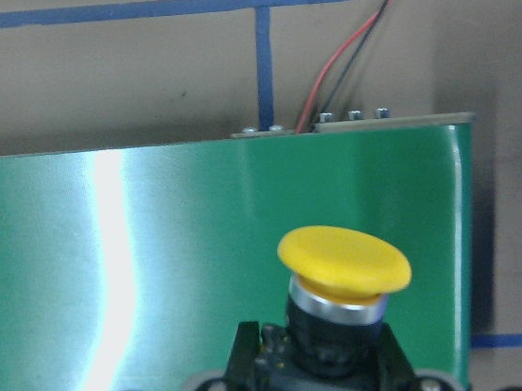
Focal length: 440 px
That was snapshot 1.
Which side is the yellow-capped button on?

right

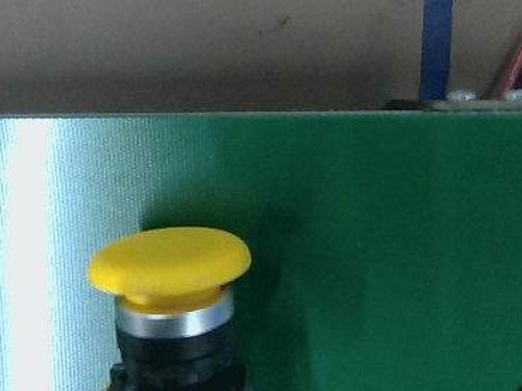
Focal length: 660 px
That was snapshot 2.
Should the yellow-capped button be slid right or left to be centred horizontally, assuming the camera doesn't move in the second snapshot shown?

right

